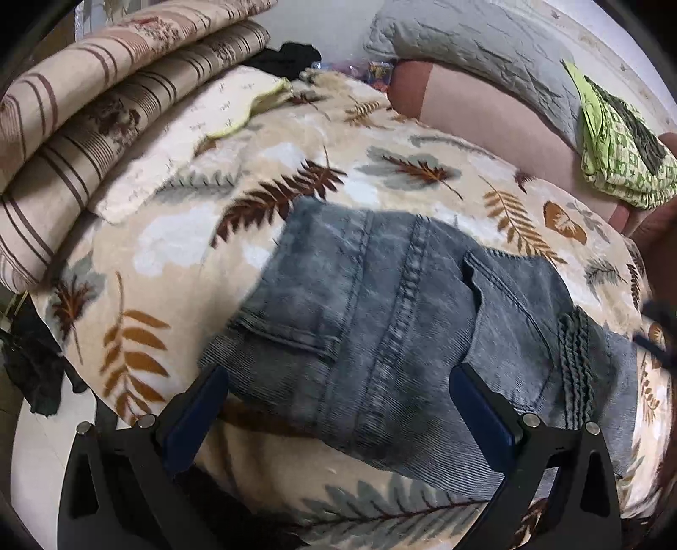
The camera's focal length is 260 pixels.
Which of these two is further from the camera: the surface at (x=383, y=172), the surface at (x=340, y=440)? surface at (x=383, y=172)
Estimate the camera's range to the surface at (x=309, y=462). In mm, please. 135
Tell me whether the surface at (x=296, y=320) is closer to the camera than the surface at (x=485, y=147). Yes.
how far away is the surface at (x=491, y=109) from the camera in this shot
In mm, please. 417
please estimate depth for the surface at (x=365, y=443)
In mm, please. 114
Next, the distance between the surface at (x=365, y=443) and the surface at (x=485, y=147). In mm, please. 659
